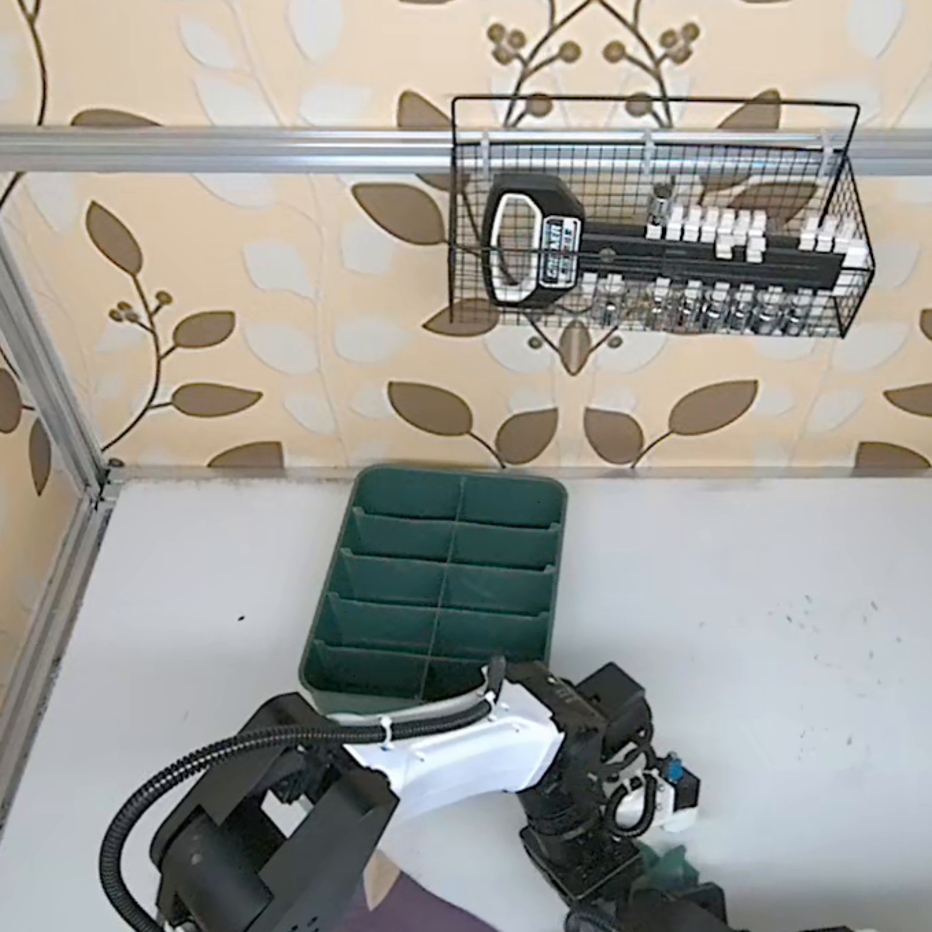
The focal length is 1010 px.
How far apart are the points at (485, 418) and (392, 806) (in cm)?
75.3
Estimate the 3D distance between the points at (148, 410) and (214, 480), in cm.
11.0
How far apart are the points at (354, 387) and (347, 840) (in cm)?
75.3
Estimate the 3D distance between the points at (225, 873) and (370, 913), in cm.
38.6
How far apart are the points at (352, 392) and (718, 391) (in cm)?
42.3
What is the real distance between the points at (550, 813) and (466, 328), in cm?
57.9
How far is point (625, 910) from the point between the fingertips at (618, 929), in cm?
2.8
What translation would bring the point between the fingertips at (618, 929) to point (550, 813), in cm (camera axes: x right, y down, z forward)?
-6.2, -12.1, -9.3
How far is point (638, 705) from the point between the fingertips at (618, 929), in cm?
21.2
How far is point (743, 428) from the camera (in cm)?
120.7
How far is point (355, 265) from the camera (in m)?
1.04
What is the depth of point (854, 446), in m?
1.24
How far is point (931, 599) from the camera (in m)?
1.11
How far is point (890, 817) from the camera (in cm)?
94.4
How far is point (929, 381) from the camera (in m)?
1.17
